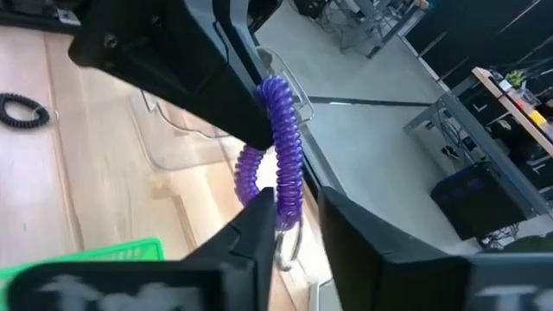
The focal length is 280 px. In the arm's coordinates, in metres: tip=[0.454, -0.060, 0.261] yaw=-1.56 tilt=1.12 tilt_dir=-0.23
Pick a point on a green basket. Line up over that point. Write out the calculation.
Green basket: at (143, 250)
Going straight down, the gripper lands at: (302, 201)
Gap right in the picture ≈ -0.046 m
Gap up in the picture ≈ 0.051 m, ignoring height (the point only appears below the landing spot because of the viewpoint)
Picture right, in the arm's axes = (cos(yaw), sin(yaw)) = (cos(-1.56), sin(-1.56)) = (0.011, -1.000)
Picture up, in the arm's axes = (-sin(yaw), cos(yaw)) = (1.000, 0.011)
Move = gap right · picture right + gap up · picture up = -0.046 · (0.011, -1.000) + 0.051 · (1.000, 0.011) = (0.050, 0.047) m
Goal = tip + move = (0.454, -0.060) + (0.050, 0.047) = (0.504, -0.013) m
Distance to move = √(0.050² + 0.047²) = 0.069 m
Lined up to begin with (within 0.02 m)? 0.069 ≥ 0.02, so no
